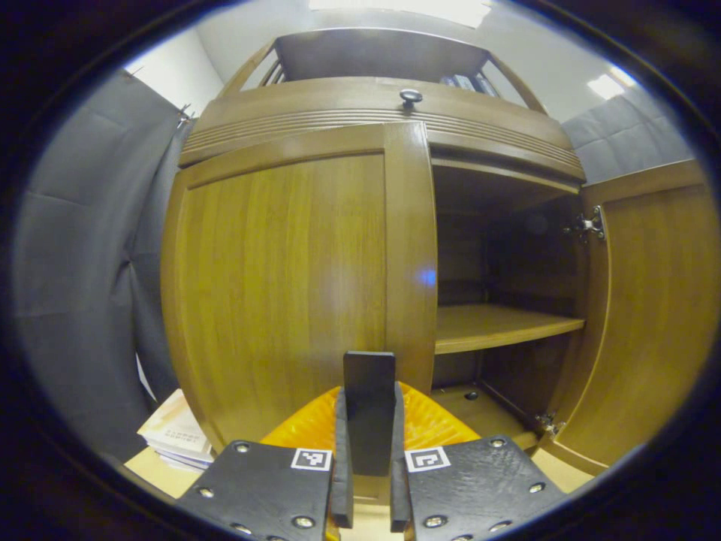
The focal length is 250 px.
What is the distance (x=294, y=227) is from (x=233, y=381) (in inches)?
7.35

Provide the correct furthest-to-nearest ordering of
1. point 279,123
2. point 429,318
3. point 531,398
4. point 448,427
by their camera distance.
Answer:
point 531,398
point 279,123
point 429,318
point 448,427

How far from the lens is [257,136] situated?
0.756ft

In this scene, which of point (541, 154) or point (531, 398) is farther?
point (531, 398)

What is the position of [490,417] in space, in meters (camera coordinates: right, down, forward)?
(0.307, 0.397, 0.409)

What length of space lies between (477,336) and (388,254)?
180 mm

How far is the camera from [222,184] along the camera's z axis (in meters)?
0.201

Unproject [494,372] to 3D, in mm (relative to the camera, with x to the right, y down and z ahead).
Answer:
(363, 313, 525)

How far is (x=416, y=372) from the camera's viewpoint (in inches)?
6.64

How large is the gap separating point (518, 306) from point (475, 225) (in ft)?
0.860

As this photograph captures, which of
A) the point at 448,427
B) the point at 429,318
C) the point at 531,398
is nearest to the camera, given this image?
the point at 448,427

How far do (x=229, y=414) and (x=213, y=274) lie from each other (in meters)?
0.187

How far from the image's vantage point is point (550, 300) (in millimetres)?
331

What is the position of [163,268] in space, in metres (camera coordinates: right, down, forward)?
(-0.235, -0.004, 0.215)

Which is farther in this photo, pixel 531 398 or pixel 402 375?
pixel 531 398

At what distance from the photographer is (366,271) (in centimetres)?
18.4

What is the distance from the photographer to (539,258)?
367mm

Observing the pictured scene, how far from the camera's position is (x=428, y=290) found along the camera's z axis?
169 mm

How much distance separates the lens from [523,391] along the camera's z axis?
377 mm

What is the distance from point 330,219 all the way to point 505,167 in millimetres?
250

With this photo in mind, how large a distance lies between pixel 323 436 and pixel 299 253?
0.494 ft

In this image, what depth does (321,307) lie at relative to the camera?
0.188 metres

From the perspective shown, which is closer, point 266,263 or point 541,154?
point 266,263
